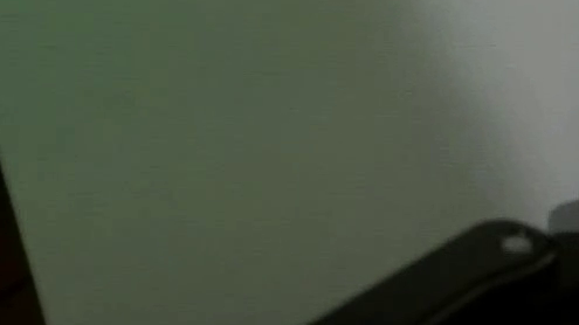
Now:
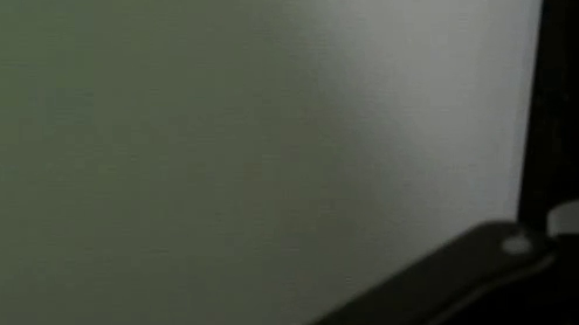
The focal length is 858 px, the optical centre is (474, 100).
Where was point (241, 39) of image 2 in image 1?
[407, 41]
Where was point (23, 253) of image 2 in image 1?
[253, 219]
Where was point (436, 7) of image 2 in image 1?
[559, 3]
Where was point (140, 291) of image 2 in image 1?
[345, 242]
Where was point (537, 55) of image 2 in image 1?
out of view
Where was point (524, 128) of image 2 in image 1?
out of view
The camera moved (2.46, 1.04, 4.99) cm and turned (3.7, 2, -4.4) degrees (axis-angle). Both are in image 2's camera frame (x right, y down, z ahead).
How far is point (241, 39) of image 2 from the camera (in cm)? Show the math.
Same point in image 1: (407, 41)
Lens distortion: small
Without the rotation = (407, 41) rotated by (-3.7, -2, 4.4) degrees = (380, 90)
Disparity in x = 380 - 241 = 139 px
Pixels from centre = 380 - 474 = -94 px
Depth = (focal length * move right - pixels from centre * move ahead) / disparity = (858 * 2.46 - (-94) * 4.99) / 139 = (2110.68 - (-469.06)) / 139 = 2579.74 / 139 = 18.6 cm
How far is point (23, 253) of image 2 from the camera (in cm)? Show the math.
Same point in image 1: (253, 219)
Lens distortion: small
Without the rotation = (253, 219) rotated by (-3.7, -2, 4.4) degrees = (207, 259)
Disparity in x = 207 - 23 = 184 px
Pixels from centre = 207 - 474 = -267 px
Depth = (focal length * move right - pixels from centre * move ahead) / disparity = (858 * 2.46 - (-267) * 4.99) / 184 = (2110.68 - (-1332.33)) / 184 = 3443.01 / 184 = 18.7 cm
